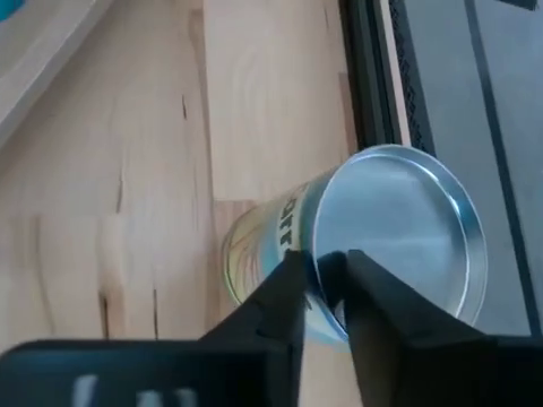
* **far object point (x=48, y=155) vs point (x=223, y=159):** point (x=223, y=159)
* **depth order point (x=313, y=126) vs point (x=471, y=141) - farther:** point (x=471, y=141)
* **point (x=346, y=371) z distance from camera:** 7.4 inches
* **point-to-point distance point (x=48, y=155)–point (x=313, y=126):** 5.1 inches
